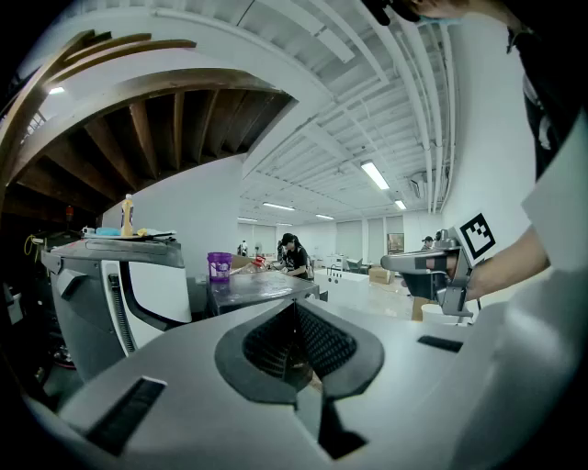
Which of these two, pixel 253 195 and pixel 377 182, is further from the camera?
pixel 253 195

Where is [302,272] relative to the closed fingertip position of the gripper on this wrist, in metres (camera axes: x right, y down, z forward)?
(0.122, 0.491, 1.811)

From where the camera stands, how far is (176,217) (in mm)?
1383

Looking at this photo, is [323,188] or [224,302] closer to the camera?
[224,302]

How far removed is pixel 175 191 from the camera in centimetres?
135.6

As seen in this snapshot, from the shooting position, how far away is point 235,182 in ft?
6.453

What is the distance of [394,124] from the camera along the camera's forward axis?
1301mm

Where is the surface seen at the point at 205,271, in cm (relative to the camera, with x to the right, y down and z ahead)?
(-117.5, 50.1, 164.0)

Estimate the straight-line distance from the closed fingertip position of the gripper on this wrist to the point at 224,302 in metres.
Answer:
0.544

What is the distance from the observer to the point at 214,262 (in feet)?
2.635

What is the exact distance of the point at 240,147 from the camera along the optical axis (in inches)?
73.05

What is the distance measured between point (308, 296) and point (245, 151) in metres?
2.195

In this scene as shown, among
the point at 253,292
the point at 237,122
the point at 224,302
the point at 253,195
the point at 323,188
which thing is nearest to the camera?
the point at 224,302

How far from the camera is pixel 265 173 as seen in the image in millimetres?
2914

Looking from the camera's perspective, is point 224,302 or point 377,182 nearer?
point 224,302

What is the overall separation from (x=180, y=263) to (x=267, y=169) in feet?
8.774

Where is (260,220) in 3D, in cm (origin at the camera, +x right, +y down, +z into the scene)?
(-137.1, -54.4, 565.0)

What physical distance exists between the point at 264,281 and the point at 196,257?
1.259 meters

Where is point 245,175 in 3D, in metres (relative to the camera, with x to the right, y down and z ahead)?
(-0.923, -1.126, 2.492)

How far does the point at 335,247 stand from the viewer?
538.0 cm

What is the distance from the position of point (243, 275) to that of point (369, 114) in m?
2.217

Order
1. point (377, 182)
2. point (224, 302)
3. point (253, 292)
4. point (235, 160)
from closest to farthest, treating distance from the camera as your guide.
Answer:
point (224, 302) → point (253, 292) → point (235, 160) → point (377, 182)

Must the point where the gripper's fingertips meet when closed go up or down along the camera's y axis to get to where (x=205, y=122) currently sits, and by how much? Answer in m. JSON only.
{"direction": "up", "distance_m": 1.018}

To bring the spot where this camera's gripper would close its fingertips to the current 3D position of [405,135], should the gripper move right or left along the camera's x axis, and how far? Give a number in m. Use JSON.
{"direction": "right", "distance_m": 1.616}

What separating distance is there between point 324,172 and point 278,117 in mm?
1623

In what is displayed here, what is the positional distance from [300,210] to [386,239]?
338.1 cm

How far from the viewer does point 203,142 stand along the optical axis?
1.192 metres
